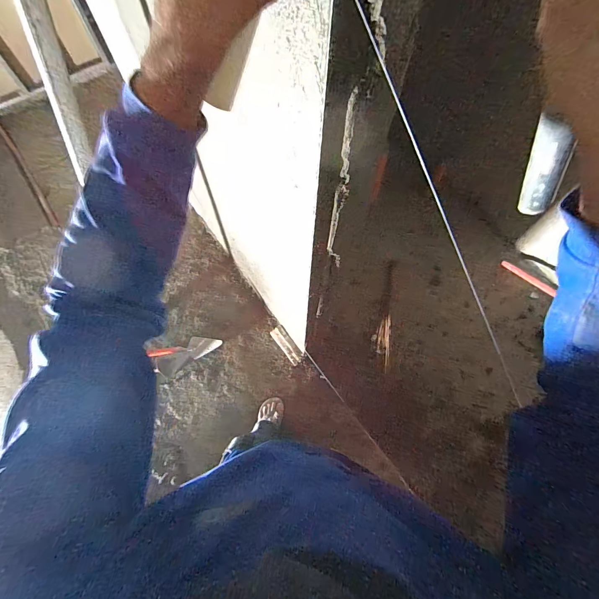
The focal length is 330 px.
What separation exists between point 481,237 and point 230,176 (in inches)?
43.99

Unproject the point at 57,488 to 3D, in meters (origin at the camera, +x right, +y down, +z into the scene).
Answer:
(-0.183, 0.143, 0.251)

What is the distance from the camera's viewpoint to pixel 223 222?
135.3 centimetres

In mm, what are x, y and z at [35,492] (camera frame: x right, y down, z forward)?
(-189, 139, 238)

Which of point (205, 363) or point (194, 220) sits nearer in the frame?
point (205, 363)

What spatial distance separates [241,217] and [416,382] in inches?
41.51

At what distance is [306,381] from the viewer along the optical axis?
1.484 meters

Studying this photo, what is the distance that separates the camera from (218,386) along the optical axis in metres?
1.493

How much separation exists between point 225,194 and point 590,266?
1.213 m

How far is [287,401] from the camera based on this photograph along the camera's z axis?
1475mm

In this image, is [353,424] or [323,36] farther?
[353,424]

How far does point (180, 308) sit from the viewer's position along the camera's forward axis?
163.6 cm

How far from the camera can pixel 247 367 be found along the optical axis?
1.518 m

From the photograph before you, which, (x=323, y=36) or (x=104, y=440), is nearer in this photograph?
(x=104, y=440)

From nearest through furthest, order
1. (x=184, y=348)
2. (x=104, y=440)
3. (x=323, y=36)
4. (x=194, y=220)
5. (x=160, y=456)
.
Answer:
(x=104, y=440) → (x=323, y=36) → (x=160, y=456) → (x=184, y=348) → (x=194, y=220)

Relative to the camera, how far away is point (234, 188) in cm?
123.9

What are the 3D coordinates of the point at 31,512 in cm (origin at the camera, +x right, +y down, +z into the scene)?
(-19.2, 15.3, 23.7)

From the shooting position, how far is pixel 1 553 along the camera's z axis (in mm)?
223

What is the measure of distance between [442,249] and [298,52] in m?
1.348

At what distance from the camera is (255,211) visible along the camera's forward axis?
1286 millimetres

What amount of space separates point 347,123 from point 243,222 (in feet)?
3.085

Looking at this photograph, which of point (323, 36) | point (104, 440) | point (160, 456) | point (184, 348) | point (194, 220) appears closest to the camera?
point (104, 440)

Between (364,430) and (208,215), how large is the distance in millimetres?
1304
